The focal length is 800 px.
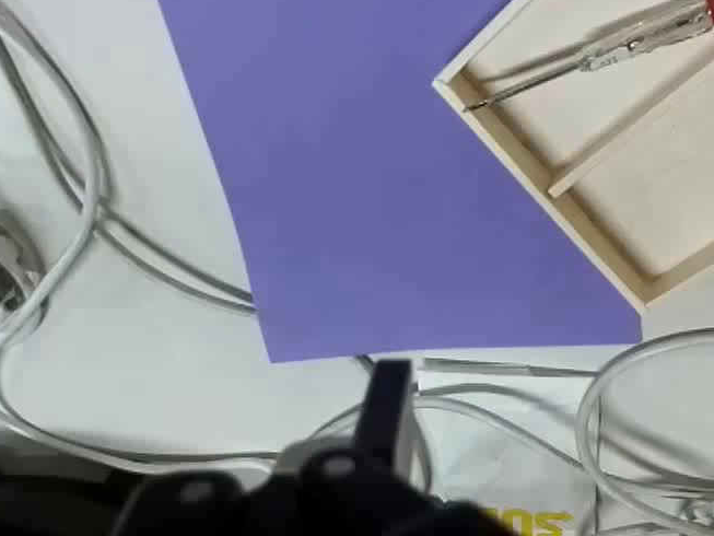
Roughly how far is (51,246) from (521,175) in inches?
14.12

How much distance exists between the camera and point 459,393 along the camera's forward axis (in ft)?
1.834

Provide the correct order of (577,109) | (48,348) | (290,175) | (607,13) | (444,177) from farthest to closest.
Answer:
(48,348) → (290,175) → (444,177) → (577,109) → (607,13)

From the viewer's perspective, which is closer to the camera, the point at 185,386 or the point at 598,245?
the point at 598,245

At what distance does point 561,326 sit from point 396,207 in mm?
130

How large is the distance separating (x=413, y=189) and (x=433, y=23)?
0.101 meters

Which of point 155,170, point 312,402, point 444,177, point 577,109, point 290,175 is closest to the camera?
point 577,109

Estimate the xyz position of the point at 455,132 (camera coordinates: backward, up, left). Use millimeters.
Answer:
(-468, 79, -58)

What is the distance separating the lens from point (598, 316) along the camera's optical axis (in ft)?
1.613

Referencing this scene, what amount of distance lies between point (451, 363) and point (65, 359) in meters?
0.319

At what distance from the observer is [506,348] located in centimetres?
52.7

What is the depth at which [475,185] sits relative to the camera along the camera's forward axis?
0.479 metres

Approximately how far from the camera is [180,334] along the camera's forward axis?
2.040ft

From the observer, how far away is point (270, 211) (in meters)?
0.541

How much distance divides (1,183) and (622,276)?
0.431 meters

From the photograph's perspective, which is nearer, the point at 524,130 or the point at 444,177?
the point at 524,130

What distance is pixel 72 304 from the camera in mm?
644

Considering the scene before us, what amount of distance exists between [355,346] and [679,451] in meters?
0.237

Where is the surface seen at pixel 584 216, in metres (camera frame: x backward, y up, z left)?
(-0.459, 0.031, -0.134)

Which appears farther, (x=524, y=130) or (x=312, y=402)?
(x=312, y=402)

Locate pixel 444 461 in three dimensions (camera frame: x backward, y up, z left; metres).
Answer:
(-0.598, -0.146, -0.066)

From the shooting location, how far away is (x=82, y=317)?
2.125ft

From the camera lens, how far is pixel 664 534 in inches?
21.87
